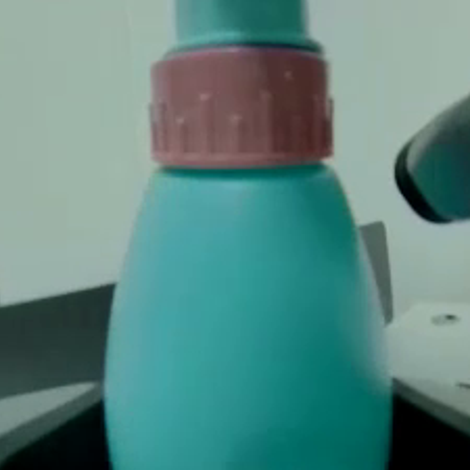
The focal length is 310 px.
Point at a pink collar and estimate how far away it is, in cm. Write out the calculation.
Location: (239, 105)
Endpoints: (241, 44), (241, 168)
Size in the image = 168 - 44 = 124 px
Real size: about 2.6 cm
Distance = focal length * real size / size in the image = 310 * 2.6 / 124 = 6.5 cm
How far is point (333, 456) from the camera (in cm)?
6.3
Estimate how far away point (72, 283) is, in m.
0.516
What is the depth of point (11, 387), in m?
0.240
